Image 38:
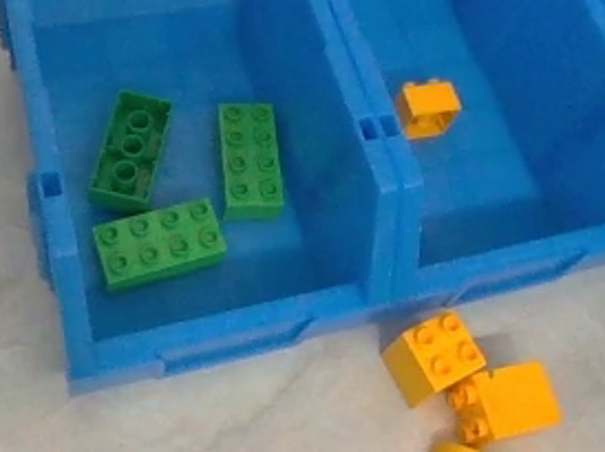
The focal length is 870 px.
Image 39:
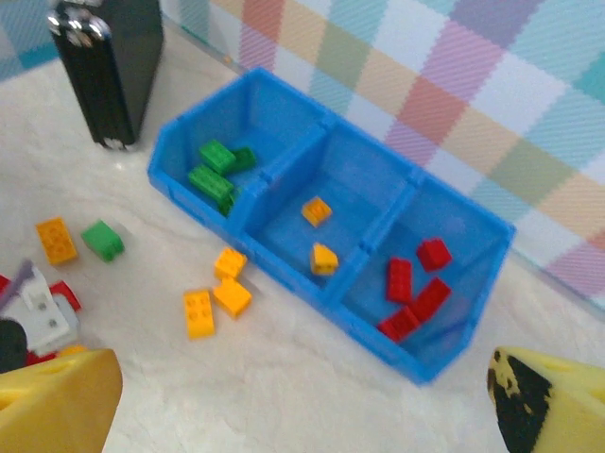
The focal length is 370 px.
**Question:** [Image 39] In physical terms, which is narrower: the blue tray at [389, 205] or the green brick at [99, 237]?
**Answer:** the green brick

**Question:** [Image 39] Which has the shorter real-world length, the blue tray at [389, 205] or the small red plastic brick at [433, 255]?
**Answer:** the small red plastic brick

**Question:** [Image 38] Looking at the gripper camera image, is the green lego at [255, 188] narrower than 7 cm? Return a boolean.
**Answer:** true

